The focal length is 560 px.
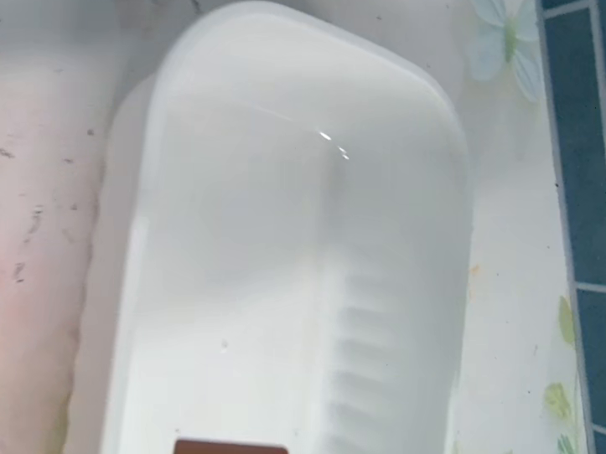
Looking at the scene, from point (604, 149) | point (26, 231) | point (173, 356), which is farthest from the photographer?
point (604, 149)

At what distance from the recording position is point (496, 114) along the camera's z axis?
0.408 m

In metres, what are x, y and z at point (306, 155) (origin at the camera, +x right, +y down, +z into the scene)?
(-0.002, -0.033, 0.287)

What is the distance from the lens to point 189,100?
0.238 meters

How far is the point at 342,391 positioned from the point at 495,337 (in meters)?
0.161

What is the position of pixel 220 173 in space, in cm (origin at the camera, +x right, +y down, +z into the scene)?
(-4.0, -2.2, 25.6)

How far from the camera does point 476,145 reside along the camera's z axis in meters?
0.394

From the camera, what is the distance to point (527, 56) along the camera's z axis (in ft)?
1.415

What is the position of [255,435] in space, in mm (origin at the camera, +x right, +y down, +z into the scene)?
(-26, 93, 275)

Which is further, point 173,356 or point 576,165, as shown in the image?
point 576,165

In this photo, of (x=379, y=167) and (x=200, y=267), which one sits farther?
(x=379, y=167)

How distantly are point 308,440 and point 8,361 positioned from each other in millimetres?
156

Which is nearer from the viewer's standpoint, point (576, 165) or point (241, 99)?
point (241, 99)

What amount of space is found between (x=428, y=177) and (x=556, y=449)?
0.960ft

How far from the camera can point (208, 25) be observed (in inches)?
6.99

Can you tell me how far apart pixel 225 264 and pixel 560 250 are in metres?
0.305

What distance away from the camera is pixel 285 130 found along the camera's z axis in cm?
27.6

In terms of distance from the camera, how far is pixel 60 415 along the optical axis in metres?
0.213

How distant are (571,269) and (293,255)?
352mm

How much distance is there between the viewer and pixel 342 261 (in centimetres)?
29.8

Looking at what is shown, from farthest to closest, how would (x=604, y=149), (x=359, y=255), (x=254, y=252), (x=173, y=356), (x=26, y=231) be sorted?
1. (x=604, y=149)
2. (x=359, y=255)
3. (x=254, y=252)
4. (x=173, y=356)
5. (x=26, y=231)

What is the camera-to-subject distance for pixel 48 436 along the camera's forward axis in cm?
21.0
